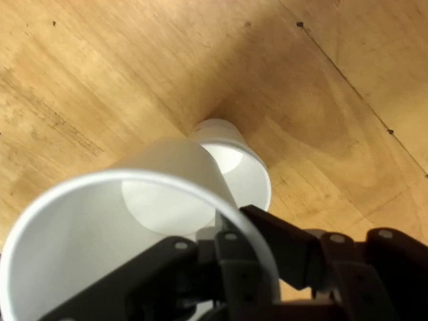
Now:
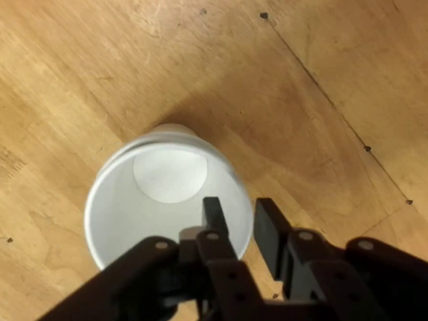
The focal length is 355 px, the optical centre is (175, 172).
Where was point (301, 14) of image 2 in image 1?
[333, 21]
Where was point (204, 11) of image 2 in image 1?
[248, 23]
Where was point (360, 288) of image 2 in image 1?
on the gripper
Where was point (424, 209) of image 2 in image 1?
out of view
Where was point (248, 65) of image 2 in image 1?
[285, 66]
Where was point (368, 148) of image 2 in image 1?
[391, 131]
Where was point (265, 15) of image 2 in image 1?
[301, 24]
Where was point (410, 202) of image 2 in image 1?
out of view
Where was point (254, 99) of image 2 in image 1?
[291, 94]
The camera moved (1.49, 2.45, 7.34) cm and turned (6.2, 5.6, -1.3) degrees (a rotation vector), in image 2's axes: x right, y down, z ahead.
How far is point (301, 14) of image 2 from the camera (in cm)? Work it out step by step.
Match in image 1: (333, 21)
Lens distortion: small
Corrected for the turn = (333, 21) rotated by (-6.2, -5.6, 1.3) degrees = (291, 72)
Shift in y = 72 − 14 = 58 px
Pixels from centre = 72 − 172 = -100 px
Depth = (focal length × move down − pixels from centre × move ahead) ÷ shift = (355 × 2.45 − (-100) × 7.34) ÷ 58 = (869.75 − (-734)) ÷ 58 = 1603.75 ÷ 58 = 27.7 cm
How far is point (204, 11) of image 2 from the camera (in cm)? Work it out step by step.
Match in image 1: (248, 23)
Lens distortion: small
Corrected for the turn = (248, 23) rotated by (-6.2, -5.6, 1.3) degrees = (213, 69)
Shift in y = 69 − 11 = 58 px
Pixels from centre = 69 − 172 = -103 px
Depth = (focal length × move down − pixels from centre × move ahead) ÷ shift = (355 × 2.45 − (-103) × 7.34) ÷ 58 = (869.75 − (-756.02)) ÷ 58 = 1625.77 ÷ 58 = 28.0 cm
